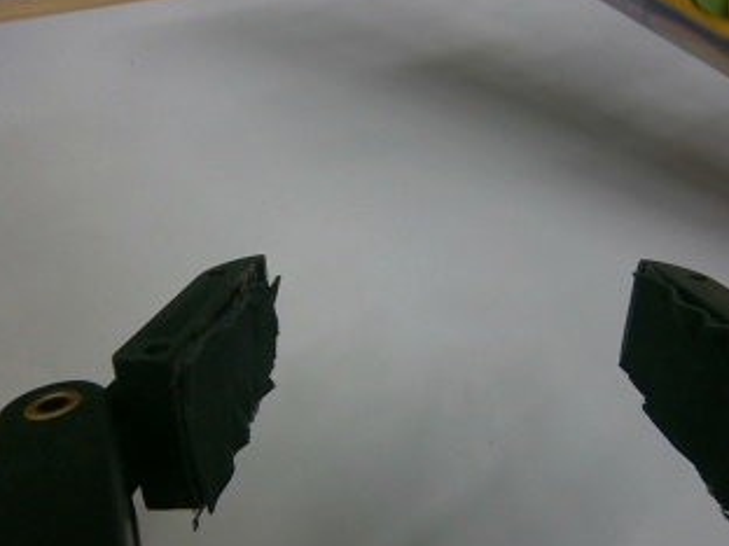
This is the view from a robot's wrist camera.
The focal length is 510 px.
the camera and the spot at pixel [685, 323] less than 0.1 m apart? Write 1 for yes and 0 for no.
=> 1
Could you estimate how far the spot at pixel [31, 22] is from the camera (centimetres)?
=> roughly 34.7 cm
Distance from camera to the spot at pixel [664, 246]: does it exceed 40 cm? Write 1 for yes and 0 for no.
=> 0
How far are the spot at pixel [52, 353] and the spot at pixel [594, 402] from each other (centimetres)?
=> roughly 19.1 cm
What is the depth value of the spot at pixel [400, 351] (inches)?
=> roughly 7.4 in
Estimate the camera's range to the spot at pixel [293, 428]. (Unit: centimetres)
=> roughly 16.7 cm
